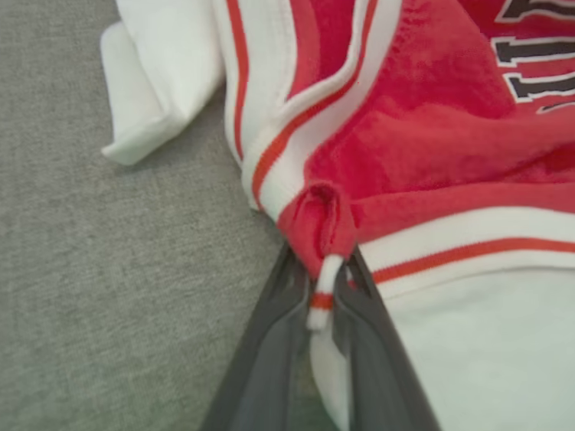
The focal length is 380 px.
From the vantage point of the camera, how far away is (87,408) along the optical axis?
7.8cm

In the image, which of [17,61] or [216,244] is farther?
[17,61]

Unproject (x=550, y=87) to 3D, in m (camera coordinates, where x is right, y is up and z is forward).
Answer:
(0.103, 0.050, 0.138)

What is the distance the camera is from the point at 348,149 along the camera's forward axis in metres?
0.118

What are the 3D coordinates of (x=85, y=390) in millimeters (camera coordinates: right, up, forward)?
(-43, -37, 80)

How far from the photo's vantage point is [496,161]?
119mm

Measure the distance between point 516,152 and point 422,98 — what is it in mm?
36

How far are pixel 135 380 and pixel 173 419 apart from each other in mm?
12

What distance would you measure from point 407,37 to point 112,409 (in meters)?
0.135

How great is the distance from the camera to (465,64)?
0.128 meters

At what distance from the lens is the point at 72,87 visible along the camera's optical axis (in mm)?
122

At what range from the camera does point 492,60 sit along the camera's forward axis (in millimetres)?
132

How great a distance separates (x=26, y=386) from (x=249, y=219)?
0.063m

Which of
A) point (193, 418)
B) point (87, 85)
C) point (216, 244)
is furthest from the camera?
point (87, 85)

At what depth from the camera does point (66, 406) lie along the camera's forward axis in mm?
78

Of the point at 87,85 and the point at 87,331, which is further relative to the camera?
the point at 87,85

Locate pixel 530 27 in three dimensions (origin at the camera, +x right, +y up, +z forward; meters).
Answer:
(0.098, 0.076, 0.144)

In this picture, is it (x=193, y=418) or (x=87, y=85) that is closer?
(x=193, y=418)

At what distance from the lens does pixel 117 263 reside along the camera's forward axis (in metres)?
0.094

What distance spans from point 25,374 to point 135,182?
0.053 meters

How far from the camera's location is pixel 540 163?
12.3cm

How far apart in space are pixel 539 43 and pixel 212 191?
14.5cm

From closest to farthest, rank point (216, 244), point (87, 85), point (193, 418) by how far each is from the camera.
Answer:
point (193, 418) < point (216, 244) < point (87, 85)
